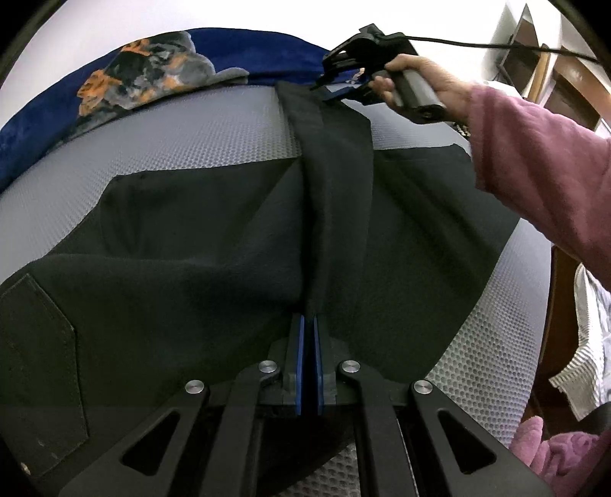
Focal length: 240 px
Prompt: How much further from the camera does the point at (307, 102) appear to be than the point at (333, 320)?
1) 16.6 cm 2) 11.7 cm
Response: 1)

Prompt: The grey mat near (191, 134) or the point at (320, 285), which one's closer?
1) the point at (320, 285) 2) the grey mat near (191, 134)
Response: 1)

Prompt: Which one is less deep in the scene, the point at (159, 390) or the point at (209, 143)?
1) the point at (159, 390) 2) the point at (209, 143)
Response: 1)

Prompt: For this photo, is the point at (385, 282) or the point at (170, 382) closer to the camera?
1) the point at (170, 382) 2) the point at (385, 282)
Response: 1)

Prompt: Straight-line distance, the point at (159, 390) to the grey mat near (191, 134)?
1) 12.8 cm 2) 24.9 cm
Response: 2)

